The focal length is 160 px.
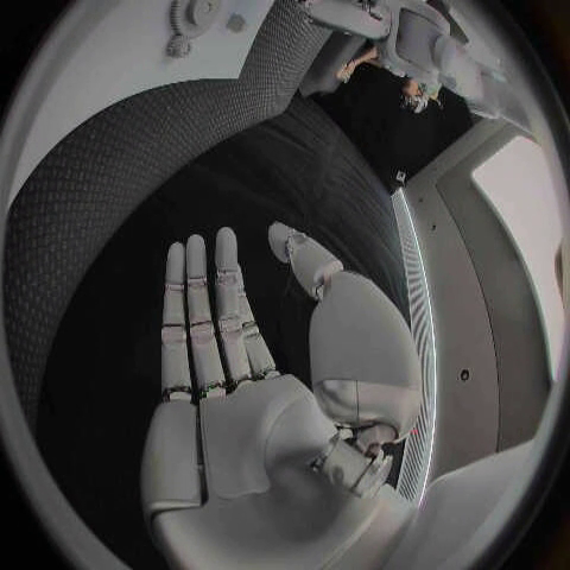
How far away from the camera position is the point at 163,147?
0.537 feet

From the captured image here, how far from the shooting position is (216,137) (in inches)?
10.96

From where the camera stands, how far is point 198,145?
9.55 inches

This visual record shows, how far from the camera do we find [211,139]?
26.9cm

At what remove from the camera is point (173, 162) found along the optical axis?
0.207 metres

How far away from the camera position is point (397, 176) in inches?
85.08

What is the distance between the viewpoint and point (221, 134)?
0.289 meters

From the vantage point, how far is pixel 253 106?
0.314m

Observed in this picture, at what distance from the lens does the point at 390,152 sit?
1.973 metres
